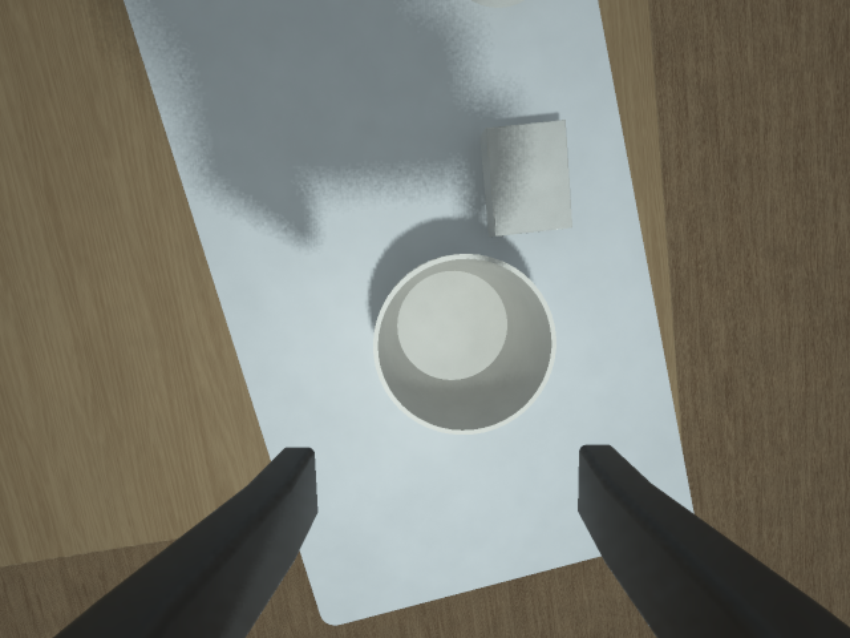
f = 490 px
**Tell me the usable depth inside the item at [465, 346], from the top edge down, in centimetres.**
Approx. 9.1 cm

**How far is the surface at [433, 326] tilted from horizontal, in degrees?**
Approx. 0°

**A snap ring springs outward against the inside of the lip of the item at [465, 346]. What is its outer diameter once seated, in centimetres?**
Approx. 12.0 cm

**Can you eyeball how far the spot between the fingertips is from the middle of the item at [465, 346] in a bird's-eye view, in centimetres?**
Approx. 3.0 cm

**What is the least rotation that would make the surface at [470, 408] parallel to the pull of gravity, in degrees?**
Approx. 5°

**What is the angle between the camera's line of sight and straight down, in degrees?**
Approx. 8°

